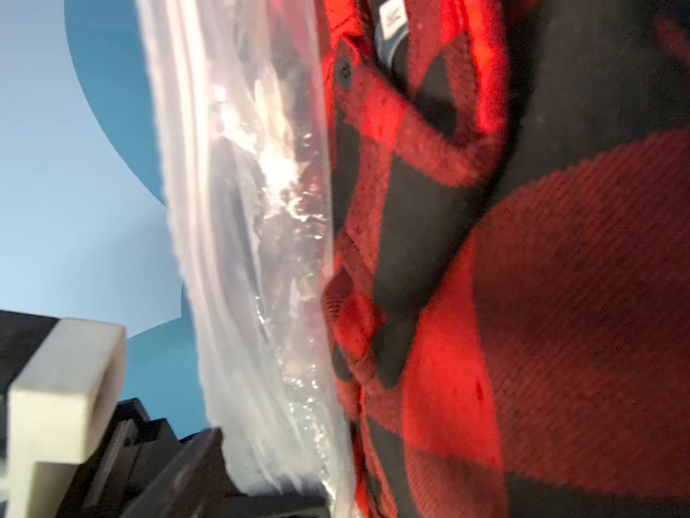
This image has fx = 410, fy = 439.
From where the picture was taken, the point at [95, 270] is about 700 millimeters away.
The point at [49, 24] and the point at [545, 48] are 801 millimeters apart.
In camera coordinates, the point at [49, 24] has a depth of 624 millimeters.
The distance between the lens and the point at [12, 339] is 126 millimeters.
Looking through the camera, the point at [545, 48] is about 67 millimeters away.
